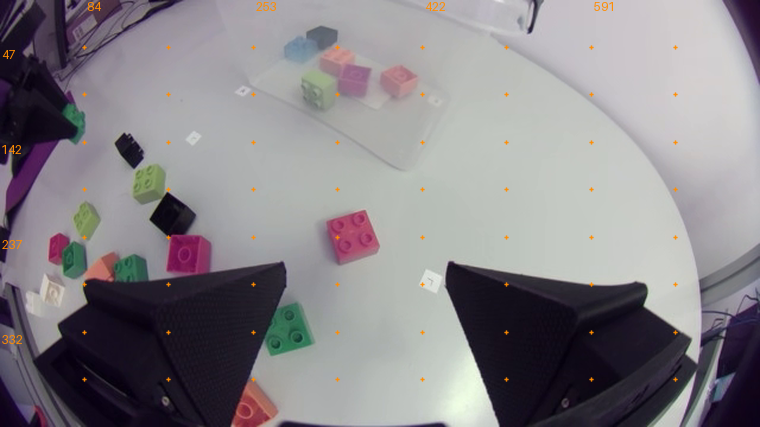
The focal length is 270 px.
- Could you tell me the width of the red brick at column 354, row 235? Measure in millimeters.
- Approx. 33 millimetres
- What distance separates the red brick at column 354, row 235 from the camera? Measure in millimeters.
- Approx. 197 millimetres
